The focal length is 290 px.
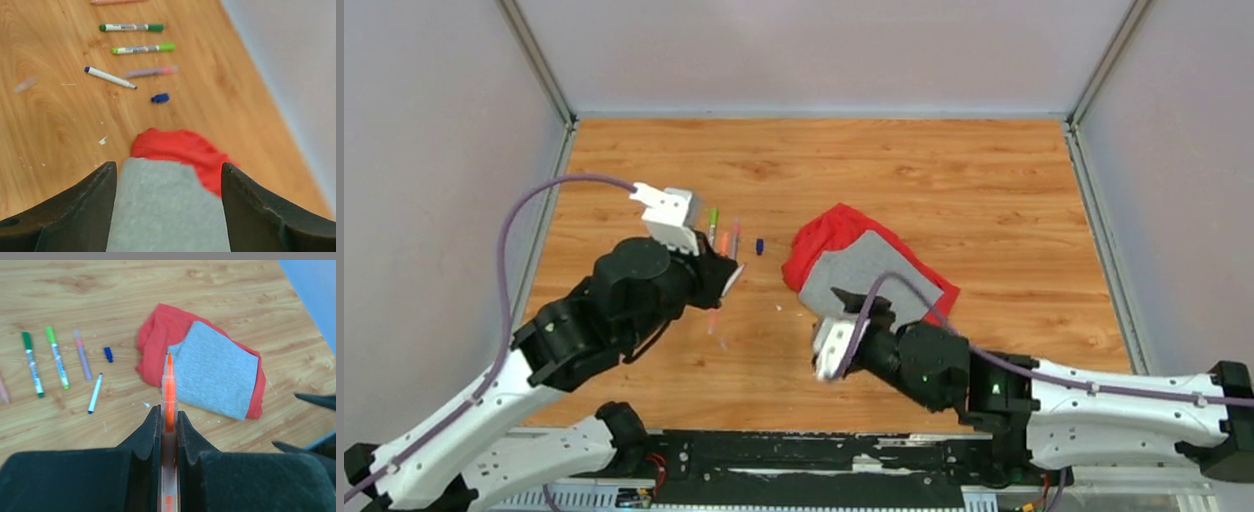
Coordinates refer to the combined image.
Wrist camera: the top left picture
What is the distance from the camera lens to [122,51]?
1.597 ft

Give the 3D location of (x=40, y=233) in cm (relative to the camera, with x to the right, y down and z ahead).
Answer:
(-2.8, 2.3, 6.3)

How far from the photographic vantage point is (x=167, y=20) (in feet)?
1.982

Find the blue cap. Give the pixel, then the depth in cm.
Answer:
[160, 98], 48.9 cm

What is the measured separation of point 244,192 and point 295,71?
67.1cm

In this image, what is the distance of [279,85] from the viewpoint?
0.729 meters

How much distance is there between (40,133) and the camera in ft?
1.192

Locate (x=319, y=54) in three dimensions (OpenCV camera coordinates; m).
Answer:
(0.339, -0.160, 0.648)

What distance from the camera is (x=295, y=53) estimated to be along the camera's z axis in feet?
2.249

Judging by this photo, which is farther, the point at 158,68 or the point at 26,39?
the point at 158,68

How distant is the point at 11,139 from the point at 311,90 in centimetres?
62.6

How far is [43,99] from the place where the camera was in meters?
0.382

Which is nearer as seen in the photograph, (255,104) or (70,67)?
(70,67)

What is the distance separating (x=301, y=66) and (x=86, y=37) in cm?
49.3

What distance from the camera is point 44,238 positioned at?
0.064 meters

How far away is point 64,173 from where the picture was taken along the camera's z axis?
36.0 centimetres

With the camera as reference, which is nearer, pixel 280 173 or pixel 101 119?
pixel 101 119

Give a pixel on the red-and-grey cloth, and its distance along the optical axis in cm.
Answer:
(158,244), 35.3 cm

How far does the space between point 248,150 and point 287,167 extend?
0.402 ft
